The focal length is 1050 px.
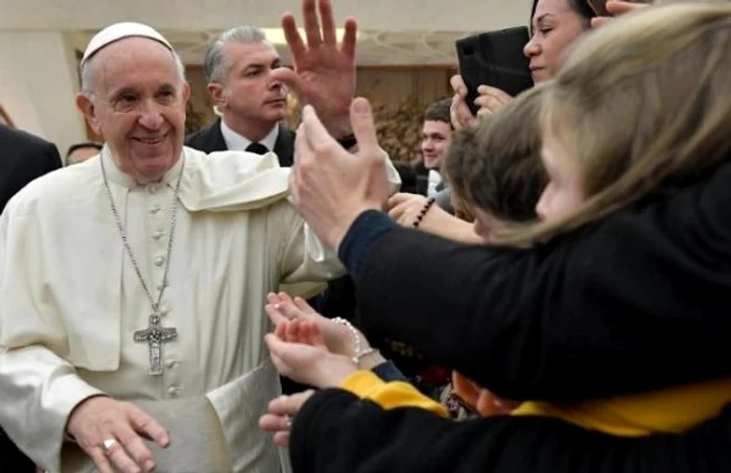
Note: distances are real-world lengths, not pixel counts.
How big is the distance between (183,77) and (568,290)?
143cm

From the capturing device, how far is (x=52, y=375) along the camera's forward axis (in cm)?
194

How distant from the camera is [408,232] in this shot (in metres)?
1.10

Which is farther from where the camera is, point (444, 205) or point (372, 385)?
point (444, 205)

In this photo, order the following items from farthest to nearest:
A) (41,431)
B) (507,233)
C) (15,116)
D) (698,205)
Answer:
(15,116)
(41,431)
(507,233)
(698,205)

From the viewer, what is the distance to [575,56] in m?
1.05

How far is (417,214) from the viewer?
1.72m

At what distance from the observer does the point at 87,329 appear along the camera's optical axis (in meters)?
2.02

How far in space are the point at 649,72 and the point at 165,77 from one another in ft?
4.38

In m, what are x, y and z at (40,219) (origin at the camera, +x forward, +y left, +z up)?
(2.13, 0.66, 0.03)

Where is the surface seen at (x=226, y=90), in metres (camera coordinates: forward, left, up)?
(3.88, 0.52, 0.54)

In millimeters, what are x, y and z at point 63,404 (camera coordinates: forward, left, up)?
(1882, 543, -302)

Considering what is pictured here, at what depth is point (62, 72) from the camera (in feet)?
24.8

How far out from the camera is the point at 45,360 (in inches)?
78.2

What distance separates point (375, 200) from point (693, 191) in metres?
0.39

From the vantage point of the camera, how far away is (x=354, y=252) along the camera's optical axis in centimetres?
112

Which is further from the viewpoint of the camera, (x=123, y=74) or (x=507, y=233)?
(x=123, y=74)

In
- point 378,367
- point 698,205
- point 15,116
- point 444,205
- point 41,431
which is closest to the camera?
point 698,205

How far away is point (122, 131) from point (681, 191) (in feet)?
4.68

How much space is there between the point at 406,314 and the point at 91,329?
44.3 inches

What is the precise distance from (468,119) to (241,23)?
612 cm

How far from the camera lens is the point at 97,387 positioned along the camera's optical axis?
2.04 meters

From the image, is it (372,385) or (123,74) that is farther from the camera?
(123,74)
